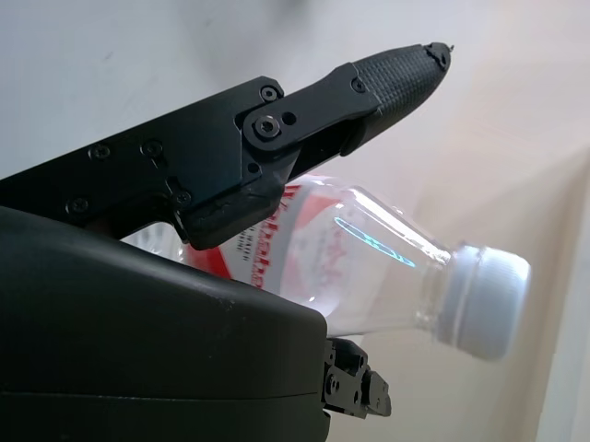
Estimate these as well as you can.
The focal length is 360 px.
Operator: Is the separation between point (134, 97) and the camera under 10 centimetres?
A: No
B: Yes
Robot: A: No
Operator: the camera and point (265, 15) less than 20 centimetres apart?
A: Yes
B: No
Robot: B: No
Operator: What depth does the camera see point (61, 24) at?
A: 22.8 centimetres
B: 14.7 centimetres
Robot: B: 14.7 centimetres
Operator: Point (153, 25) — depth?
A: 18.0 centimetres
B: 4.2 centimetres
C: 8.7 centimetres
D: 2.1 centimetres
Robot: A: 18.0 centimetres
Operator: Work out how far point (61, 24) is from point (134, 97).
A: 6.2 centimetres
B: 3.8 centimetres
Robot: B: 3.8 centimetres
Operator: Can you estimate how far point (153, 25) is from point (265, 15)?
A: 20.0 centimetres
B: 9.2 centimetres
Robot: B: 9.2 centimetres
Operator: Need depth of point (86, 22) from the camera.
A: 15.4 centimetres
B: 10.7 centimetres
Robot: A: 15.4 centimetres
